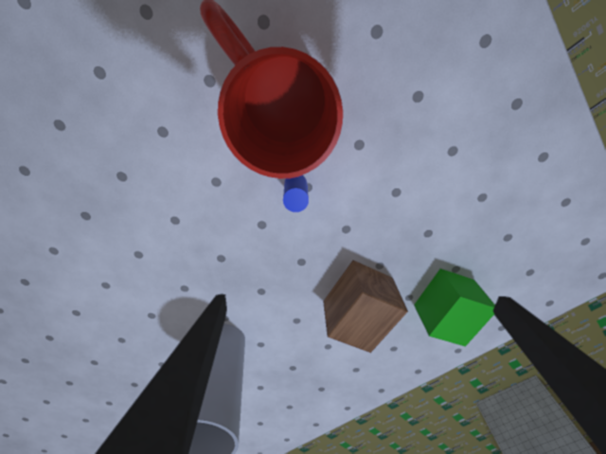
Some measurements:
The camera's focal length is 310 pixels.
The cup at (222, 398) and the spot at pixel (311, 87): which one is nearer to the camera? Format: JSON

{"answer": "spot at pixel (311, 87)"}

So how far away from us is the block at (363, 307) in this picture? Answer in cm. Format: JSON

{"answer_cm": 27.3}

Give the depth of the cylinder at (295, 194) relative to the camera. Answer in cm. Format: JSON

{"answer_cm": 23.6}

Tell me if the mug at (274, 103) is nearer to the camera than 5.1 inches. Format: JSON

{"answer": false}

